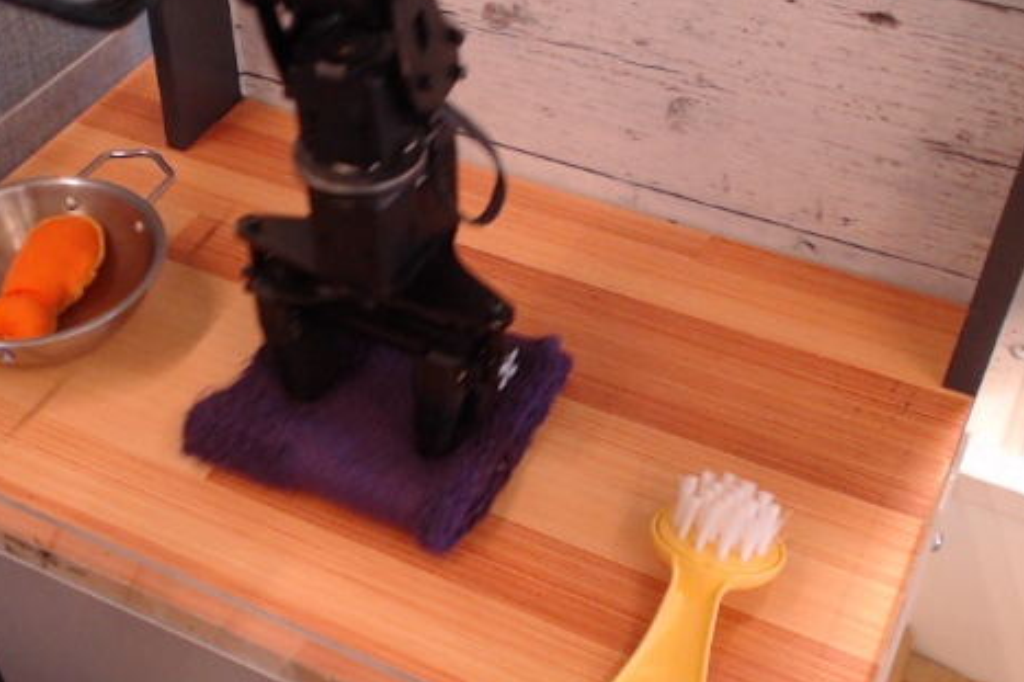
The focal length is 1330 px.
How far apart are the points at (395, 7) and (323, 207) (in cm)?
7.8
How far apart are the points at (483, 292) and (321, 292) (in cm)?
6.3
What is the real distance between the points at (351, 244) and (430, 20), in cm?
7.5
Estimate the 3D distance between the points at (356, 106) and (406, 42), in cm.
2.6
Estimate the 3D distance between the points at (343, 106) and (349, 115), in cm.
0.3
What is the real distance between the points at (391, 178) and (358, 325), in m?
0.072
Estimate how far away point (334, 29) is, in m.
0.386
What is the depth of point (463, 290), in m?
0.421
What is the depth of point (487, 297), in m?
0.418
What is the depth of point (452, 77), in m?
0.404
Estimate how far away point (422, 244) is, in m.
0.429
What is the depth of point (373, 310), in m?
0.444
